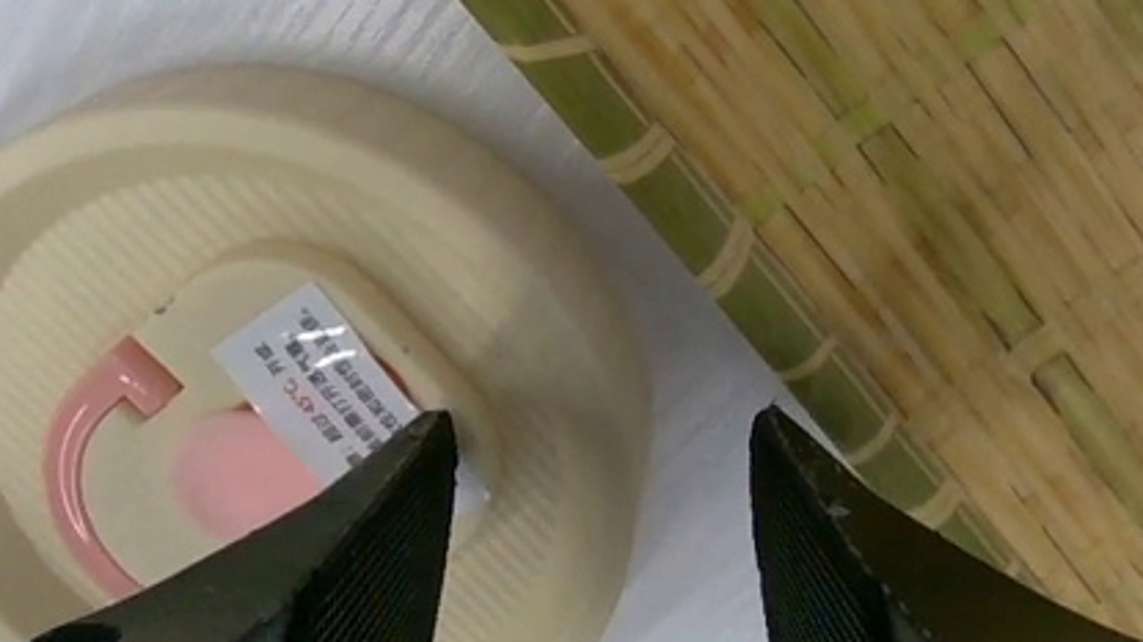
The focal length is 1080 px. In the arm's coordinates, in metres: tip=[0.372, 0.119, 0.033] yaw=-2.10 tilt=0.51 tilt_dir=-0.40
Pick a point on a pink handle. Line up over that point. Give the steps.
Pink handle: pixel (130, 378)
Going straight down, the gripper lands at: (595, 426)
Error right in the picture ~ -0.068 m
Error up in the picture ~ 0.003 m
Picture right, in the arm's axes = (cos(yaw), sin(yaw)) = (cos(-2.10), sin(-2.10)) = (-0.505, -0.863)
Picture up, in the arm's axes = (-sin(yaw), cos(yaw)) = (0.863, -0.505)
Move = error right * picture right + error up * picture up = -0.068 * (-0.505, -0.863) + 0.003 * (0.863, -0.505) = (0.037, 0.057) m
Goal = tip + move = (0.372, 0.119) + (0.037, 0.057) = (0.409, 0.176) m
Length of the move = sqrt(0.037**2 + 0.057**2) = 0.068 m
Lined up before moving (within 0.02 m)? 0.068 >= 0.02, so no
